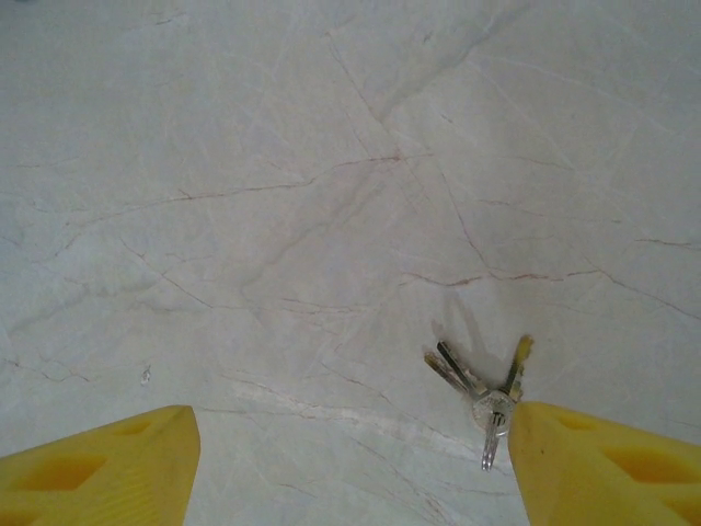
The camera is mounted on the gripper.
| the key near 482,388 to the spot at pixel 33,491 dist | 141 mm |
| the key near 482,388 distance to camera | 163 mm |
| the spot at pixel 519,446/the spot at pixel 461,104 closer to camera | the spot at pixel 519,446 |
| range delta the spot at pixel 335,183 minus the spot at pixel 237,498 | -26 mm |
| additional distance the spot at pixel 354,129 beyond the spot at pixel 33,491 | 109 mm |
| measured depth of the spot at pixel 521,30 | 150 mm |
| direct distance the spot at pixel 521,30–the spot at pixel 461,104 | 31 mm |
